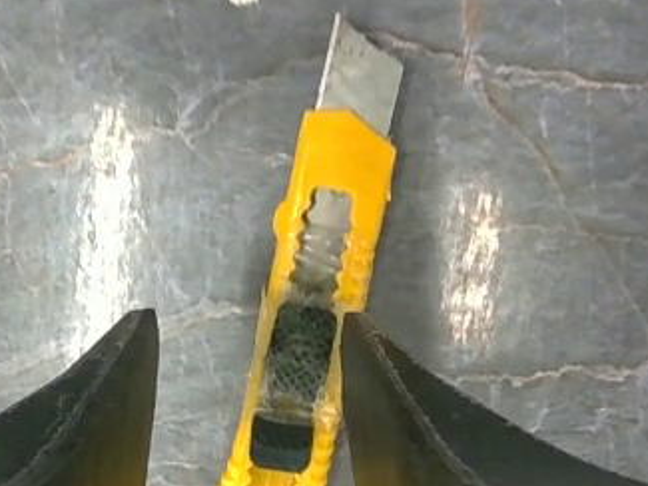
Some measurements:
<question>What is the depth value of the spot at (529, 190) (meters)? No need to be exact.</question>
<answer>I'd estimate 0.18 m.</answer>
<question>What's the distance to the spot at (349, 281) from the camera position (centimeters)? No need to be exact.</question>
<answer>Estimated at 18 cm.</answer>
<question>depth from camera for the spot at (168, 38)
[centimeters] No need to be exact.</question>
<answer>18 cm or so.</answer>
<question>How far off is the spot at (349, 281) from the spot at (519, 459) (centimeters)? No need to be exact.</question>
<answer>Around 10 cm.</answer>
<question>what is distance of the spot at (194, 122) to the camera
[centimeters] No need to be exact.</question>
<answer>19 cm from the camera.</answer>
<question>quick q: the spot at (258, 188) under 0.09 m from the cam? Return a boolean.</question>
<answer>False</answer>
